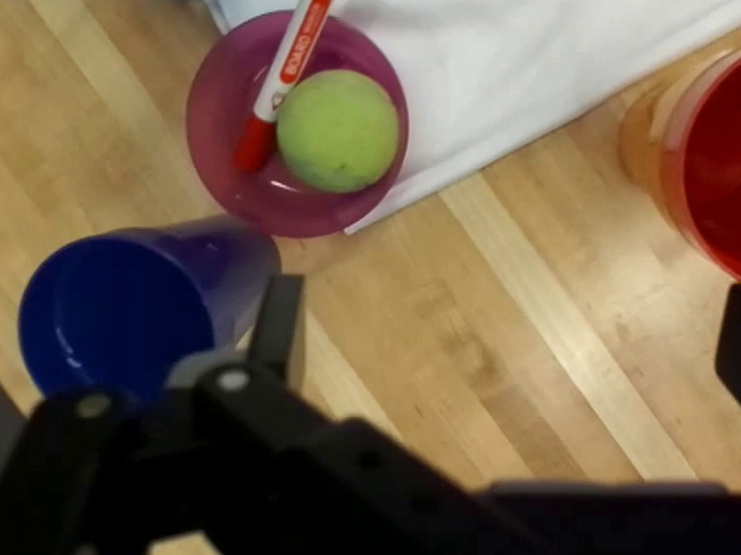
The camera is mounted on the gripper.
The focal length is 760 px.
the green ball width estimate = 2.5 inches.
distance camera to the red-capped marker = 15.0 inches.
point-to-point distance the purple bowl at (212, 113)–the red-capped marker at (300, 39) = 2.8 inches.
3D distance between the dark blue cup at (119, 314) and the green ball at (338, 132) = 5.3 inches.
